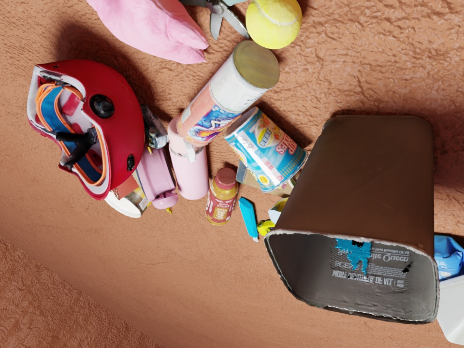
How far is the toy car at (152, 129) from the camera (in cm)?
80.3
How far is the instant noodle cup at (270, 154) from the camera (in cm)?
69.6
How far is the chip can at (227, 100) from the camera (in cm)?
65.8
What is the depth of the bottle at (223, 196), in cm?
90.9
